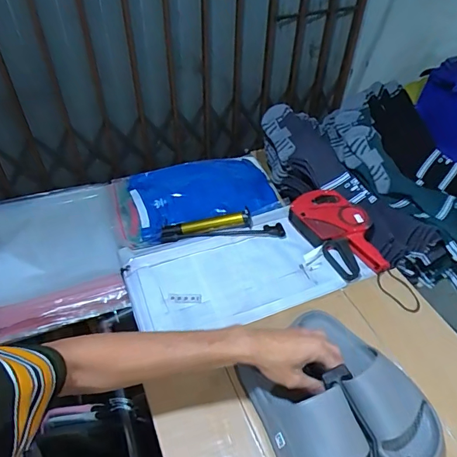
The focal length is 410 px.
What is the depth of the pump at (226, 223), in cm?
86.9
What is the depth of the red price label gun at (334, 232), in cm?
84.6
